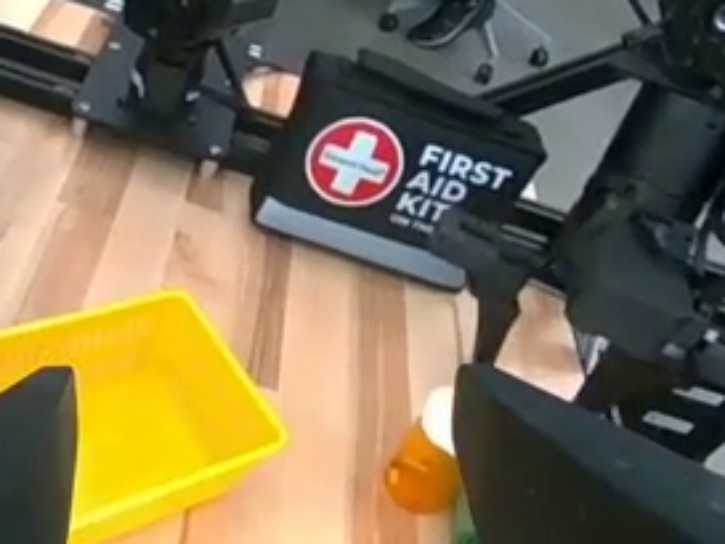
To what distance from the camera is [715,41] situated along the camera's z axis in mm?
436

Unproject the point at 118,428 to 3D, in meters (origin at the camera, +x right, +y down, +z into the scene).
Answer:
(-0.136, 0.088, 0.468)

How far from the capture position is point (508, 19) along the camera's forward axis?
136.78 inches

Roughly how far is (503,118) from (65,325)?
35.2cm

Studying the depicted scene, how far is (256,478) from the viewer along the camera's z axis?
19.25 inches

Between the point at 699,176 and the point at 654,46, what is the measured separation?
0.071 m

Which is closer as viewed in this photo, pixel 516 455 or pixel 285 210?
pixel 516 455

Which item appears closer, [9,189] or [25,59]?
[9,189]

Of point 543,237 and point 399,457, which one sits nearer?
point 399,457

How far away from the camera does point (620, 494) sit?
0.078 metres

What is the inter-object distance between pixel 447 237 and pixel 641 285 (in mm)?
102

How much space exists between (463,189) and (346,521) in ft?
0.840

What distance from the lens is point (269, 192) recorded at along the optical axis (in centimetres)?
63.1

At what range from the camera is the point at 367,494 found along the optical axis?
0.516 metres

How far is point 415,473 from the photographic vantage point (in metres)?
0.505

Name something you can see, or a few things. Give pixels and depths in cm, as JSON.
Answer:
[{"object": "first-aid kit", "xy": [394, 168], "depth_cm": 62.0}]

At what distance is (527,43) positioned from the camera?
11.235 feet

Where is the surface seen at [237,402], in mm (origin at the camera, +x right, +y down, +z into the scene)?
(-68, 70, 460)
